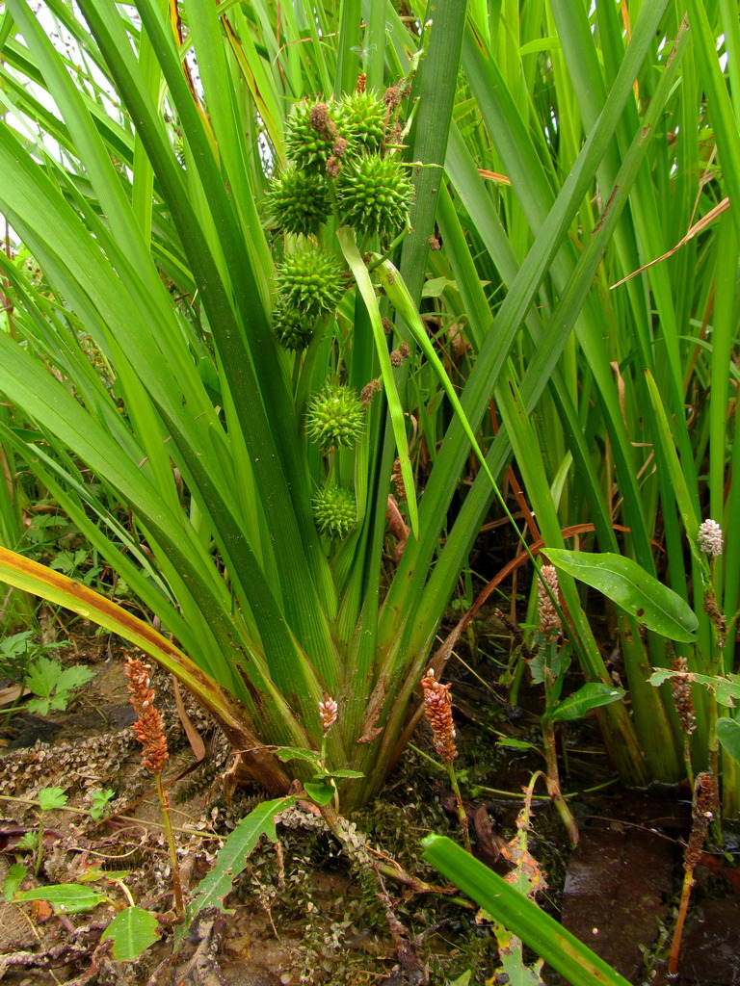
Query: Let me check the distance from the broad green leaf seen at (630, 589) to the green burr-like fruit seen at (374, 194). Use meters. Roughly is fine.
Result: I'd say 0.14 meters.
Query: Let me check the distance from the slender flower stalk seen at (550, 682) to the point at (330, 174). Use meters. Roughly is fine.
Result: I'd say 0.18 meters.
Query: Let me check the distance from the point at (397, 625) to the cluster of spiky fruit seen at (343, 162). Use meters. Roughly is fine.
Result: I'd say 0.15 meters.
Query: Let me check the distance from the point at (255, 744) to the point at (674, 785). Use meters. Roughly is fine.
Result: I'd say 0.15 meters.
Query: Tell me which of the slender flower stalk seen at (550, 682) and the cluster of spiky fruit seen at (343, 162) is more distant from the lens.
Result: The slender flower stalk is farther.
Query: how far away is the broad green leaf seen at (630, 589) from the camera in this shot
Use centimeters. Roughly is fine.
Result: About 26 centimeters.
